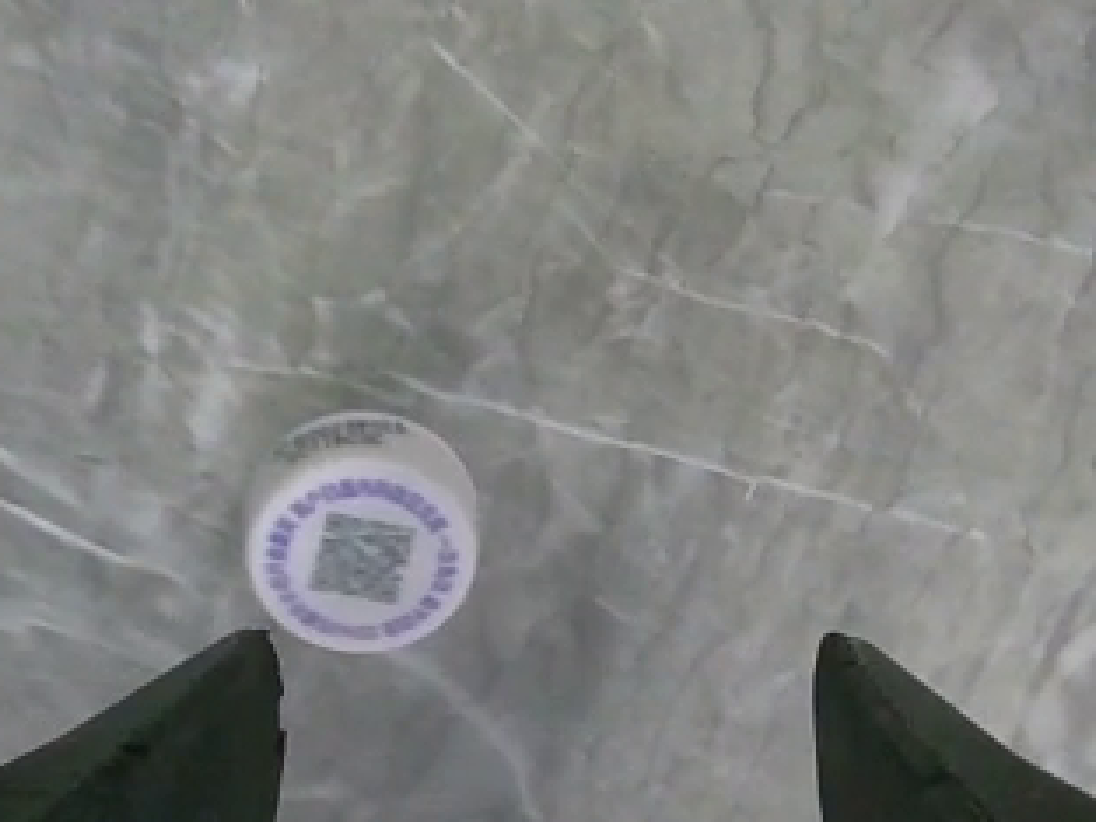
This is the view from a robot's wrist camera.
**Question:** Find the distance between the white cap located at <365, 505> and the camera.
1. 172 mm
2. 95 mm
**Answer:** 1.

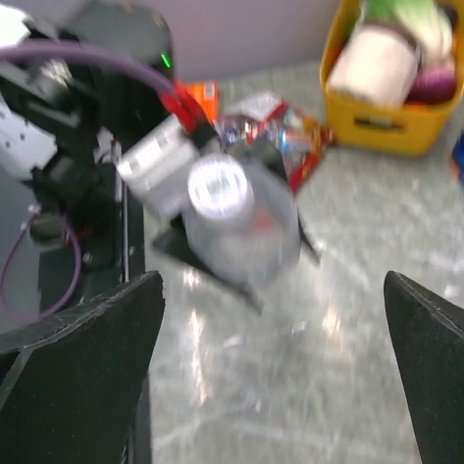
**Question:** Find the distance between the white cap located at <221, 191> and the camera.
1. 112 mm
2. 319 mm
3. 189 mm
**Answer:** 3.

